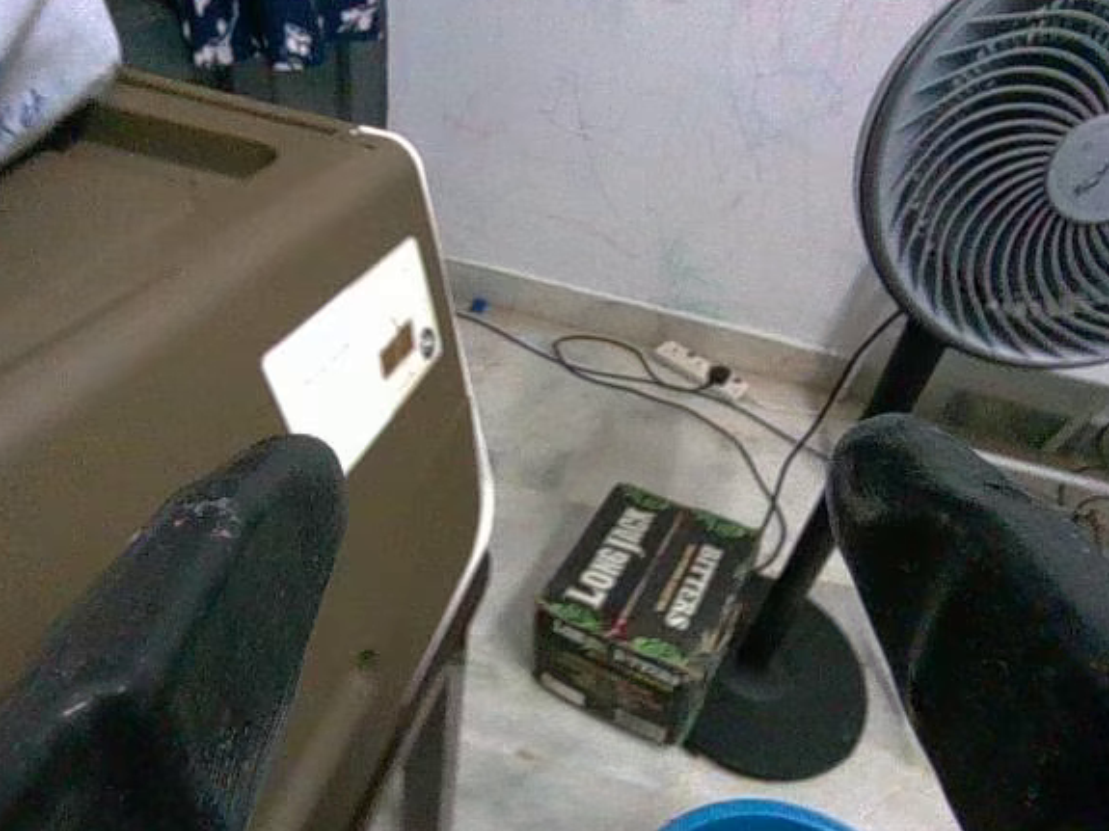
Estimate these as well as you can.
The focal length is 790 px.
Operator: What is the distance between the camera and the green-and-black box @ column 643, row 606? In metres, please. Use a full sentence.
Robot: Relative to the camera, the green-and-black box @ column 643, row 606 sits at a depth of 0.840 metres.
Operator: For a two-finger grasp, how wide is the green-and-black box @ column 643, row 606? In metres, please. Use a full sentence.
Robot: Edge to edge, the green-and-black box @ column 643, row 606 spans 0.194 metres.
